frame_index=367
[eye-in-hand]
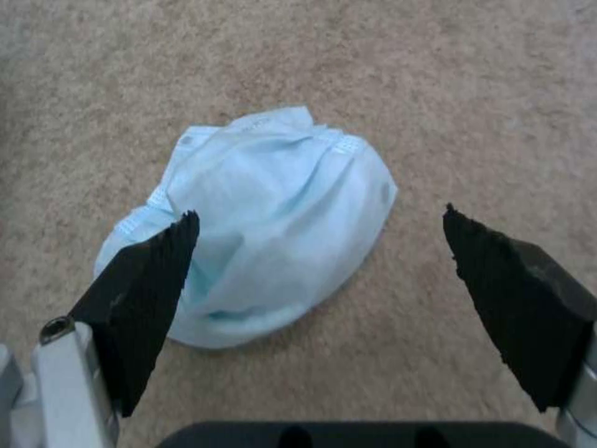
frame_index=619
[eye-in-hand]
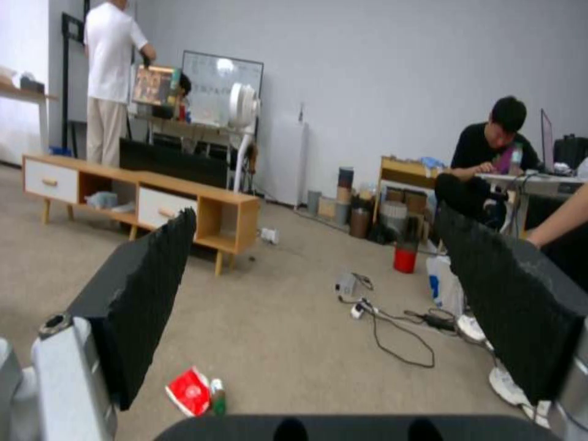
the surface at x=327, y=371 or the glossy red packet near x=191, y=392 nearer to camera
glossy red packet near x=191, y=392
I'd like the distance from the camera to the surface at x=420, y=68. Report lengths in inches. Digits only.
170.7
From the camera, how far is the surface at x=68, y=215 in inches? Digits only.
94.6
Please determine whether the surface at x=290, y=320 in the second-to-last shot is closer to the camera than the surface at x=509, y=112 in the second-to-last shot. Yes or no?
Yes
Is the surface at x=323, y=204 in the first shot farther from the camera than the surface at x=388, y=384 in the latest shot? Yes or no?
No
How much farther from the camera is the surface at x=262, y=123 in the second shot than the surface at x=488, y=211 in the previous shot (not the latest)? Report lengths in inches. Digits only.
188.1
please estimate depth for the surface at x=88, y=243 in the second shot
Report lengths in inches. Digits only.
79.0
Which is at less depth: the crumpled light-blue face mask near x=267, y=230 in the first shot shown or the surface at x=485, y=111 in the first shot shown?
crumpled light-blue face mask near x=267, y=230 in the first shot shown
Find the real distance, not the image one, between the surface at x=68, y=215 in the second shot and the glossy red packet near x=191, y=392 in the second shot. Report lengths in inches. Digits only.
83.5
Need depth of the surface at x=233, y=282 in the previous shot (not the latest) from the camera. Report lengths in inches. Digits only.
4.6
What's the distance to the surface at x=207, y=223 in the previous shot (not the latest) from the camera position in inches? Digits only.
4.8
